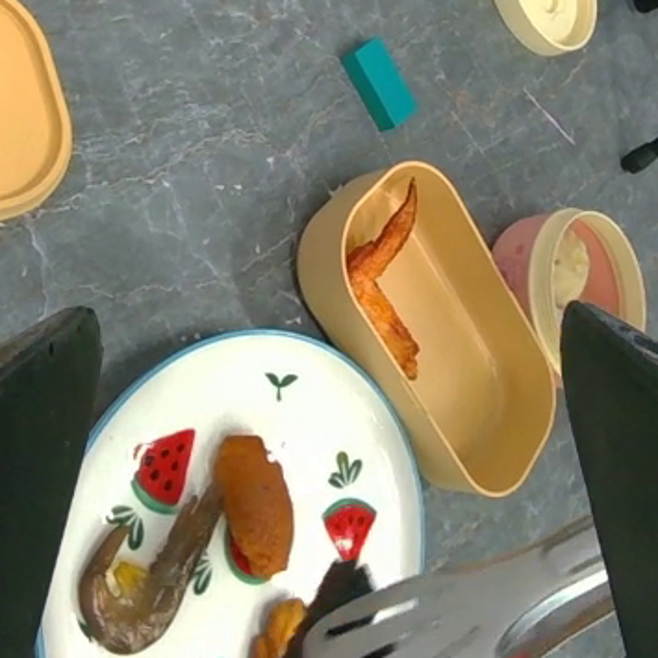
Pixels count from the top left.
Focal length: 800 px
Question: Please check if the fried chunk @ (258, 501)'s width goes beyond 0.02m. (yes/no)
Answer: Yes.

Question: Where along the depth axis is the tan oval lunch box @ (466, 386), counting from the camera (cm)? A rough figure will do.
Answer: 49

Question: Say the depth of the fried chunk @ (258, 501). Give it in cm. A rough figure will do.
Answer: 36

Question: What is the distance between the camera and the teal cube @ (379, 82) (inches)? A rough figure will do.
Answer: 18

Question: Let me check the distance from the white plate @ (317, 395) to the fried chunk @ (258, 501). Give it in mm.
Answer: 64

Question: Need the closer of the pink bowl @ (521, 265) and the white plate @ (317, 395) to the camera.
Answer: white plate

